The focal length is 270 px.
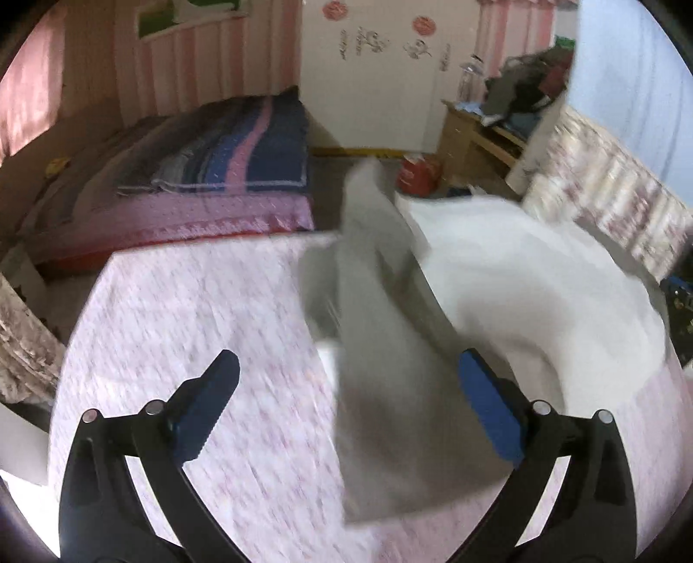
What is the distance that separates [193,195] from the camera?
0.92 metres

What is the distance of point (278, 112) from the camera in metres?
1.53

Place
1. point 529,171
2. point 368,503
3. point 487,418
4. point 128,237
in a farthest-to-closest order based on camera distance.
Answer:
point 128,237
point 529,171
point 368,503
point 487,418

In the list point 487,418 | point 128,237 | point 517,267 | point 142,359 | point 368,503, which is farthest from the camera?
point 128,237

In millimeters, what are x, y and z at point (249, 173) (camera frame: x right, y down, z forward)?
(-378, -405, 941)

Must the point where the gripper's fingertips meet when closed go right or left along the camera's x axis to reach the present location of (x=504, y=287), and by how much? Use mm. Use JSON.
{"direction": "right", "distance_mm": 144}

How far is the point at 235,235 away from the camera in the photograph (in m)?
1.11

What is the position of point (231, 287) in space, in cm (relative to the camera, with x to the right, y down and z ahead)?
(-12.0, 1.0, 26.2)

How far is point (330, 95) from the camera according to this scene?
6.115ft

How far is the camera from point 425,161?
1750 mm

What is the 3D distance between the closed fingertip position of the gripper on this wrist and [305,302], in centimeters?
11.2

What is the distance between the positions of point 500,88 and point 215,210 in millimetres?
1647

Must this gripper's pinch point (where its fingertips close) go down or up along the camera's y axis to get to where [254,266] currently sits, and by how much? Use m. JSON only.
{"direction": "up", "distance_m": 0.047}

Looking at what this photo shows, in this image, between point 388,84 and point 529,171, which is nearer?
point 529,171

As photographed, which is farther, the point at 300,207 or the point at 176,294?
the point at 300,207

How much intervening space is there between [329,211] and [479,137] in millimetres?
1057

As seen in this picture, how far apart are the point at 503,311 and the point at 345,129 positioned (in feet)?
7.67

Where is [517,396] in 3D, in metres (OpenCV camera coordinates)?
(0.056, 0.039, 0.068)

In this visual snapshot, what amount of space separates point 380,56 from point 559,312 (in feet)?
7.70

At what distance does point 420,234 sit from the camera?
0.27 metres

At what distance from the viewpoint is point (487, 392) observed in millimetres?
79

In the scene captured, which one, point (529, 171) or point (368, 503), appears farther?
point (529, 171)

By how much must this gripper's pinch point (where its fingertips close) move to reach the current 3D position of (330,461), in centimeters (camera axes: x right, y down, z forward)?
(-1.1, 9.9, 2.9)

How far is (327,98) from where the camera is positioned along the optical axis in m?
1.89

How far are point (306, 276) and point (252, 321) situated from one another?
0.220ft

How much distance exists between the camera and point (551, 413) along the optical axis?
0.06 m

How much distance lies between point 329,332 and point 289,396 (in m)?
0.06
